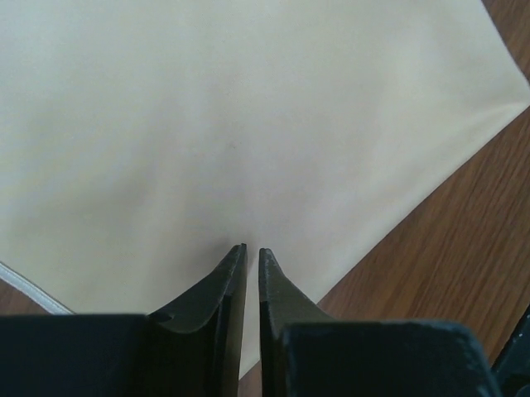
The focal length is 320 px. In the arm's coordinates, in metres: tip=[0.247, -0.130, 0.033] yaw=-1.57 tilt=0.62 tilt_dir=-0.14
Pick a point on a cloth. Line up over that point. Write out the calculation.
Cloth: pixel (177, 131)
Going straight down, the gripper lands at: (250, 239)
Gap right in the image ≈ -0.034 m
Gap up in the image ≈ 0.055 m
Image right, in the arm's axes = (cos(yaw), sin(yaw)) = (cos(-1.57), sin(-1.57)) = (0.001, -1.000)
Image up, in the arm's axes = (-sin(yaw), cos(yaw)) = (1.000, 0.001)
Move = gap right · image right + gap up · image up = -0.034 · (0.001, -1.000) + 0.055 · (1.000, 0.001) = (0.055, 0.034) m
Target = tip + move = (0.247, -0.130) + (0.055, 0.034) = (0.302, -0.096) m
Length of the move = √(0.055² + 0.034²) = 0.065 m
Already lined up (within 0.02 m)? 0.065 ≥ 0.02, so no
